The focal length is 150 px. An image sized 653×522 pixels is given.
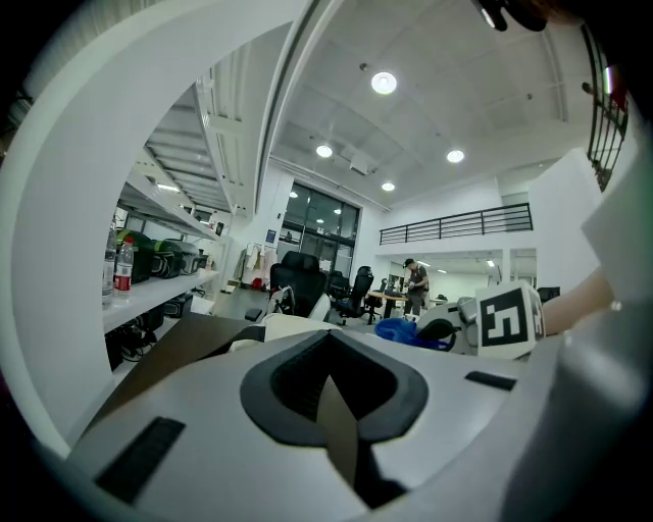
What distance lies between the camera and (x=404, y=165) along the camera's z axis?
5120mm

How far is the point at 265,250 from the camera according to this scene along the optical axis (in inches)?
200.12

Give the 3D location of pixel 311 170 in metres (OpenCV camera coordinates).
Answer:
(-0.584, -3.338, 5.538)

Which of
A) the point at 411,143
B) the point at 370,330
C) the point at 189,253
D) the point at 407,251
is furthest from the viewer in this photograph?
the point at 407,251

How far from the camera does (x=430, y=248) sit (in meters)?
4.99

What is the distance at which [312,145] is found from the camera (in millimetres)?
5198

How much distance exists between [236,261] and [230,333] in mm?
5147

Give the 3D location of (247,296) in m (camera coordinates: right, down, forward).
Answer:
(-2.341, 1.192, 4.172)

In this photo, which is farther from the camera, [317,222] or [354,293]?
[317,222]

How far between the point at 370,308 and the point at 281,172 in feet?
18.60

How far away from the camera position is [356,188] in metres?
6.97

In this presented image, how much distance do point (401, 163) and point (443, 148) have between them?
1662 millimetres

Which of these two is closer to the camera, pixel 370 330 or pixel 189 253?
pixel 370 330

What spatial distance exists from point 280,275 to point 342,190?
6296mm

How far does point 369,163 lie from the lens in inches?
217.12

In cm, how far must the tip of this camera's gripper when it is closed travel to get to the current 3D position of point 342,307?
245.6

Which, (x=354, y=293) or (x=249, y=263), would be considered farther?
(x=249, y=263)

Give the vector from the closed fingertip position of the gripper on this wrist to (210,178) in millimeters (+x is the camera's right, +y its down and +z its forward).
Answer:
(-966, -692, 903)

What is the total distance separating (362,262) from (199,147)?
21.926 feet

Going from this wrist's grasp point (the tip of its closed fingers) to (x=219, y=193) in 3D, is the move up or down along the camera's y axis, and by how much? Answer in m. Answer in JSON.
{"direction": "up", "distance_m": 0.679}

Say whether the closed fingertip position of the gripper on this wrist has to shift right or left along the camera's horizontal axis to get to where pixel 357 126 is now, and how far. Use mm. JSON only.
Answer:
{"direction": "right", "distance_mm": 1010}

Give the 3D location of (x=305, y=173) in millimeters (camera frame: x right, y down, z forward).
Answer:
(-842, -3293, 5684)

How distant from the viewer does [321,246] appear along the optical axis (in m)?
6.35

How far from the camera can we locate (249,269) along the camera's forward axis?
191.57 inches

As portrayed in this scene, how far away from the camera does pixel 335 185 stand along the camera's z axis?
20.825 feet

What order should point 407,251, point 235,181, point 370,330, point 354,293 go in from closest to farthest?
point 370,330, point 354,293, point 235,181, point 407,251

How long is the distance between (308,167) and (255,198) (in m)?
3.19
